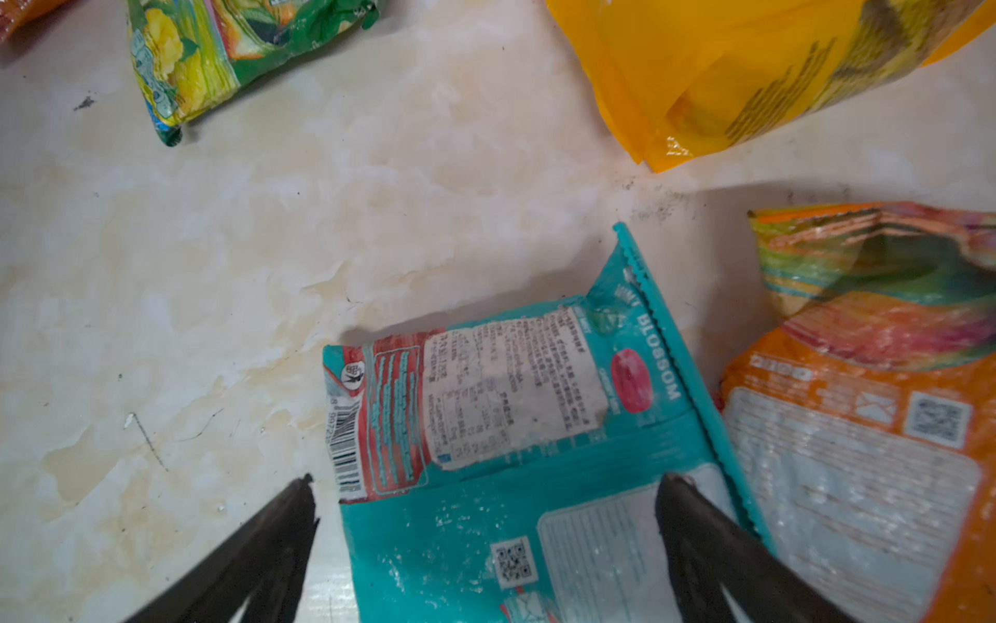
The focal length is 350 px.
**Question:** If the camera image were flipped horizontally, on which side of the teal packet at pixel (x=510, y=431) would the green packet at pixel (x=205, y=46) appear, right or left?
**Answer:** right

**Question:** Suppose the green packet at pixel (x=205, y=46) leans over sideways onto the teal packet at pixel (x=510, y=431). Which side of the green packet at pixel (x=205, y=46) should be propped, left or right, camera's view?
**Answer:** right

